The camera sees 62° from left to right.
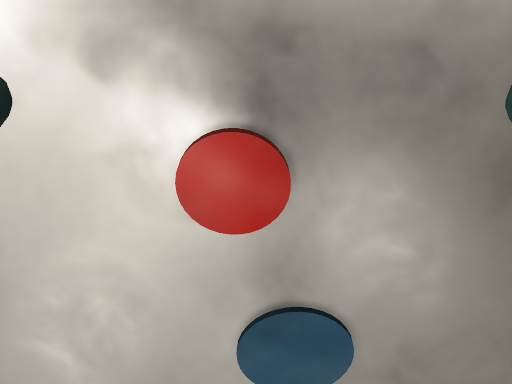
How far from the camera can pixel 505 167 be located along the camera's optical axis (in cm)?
19.8

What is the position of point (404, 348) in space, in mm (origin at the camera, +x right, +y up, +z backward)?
(89, -94, -255)

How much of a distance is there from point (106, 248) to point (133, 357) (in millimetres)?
82

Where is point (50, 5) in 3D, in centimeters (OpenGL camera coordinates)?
(-8.0, 7.3, -16.6)

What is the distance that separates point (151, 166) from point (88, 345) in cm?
12.9

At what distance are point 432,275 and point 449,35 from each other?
0.407 ft

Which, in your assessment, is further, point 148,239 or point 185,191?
point 148,239

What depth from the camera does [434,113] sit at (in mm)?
186

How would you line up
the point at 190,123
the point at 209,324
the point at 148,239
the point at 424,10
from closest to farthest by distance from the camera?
1. the point at 424,10
2. the point at 190,123
3. the point at 148,239
4. the point at 209,324

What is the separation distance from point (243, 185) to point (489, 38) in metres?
0.118

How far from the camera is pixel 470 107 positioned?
185mm

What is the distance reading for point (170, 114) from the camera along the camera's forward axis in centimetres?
18.7

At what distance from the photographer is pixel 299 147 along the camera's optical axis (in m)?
0.194

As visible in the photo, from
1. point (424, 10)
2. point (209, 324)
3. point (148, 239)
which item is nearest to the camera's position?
point (424, 10)

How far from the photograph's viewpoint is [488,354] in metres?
0.258

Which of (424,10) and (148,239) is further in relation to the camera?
(148,239)

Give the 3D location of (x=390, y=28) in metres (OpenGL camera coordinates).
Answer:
(0.054, 0.065, -0.169)

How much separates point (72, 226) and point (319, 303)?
13.8 centimetres

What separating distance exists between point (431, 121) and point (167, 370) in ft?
0.690

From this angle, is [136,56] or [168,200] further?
[168,200]

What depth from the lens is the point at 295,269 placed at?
227mm

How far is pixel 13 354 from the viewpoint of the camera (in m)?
0.259

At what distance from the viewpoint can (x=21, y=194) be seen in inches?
8.11
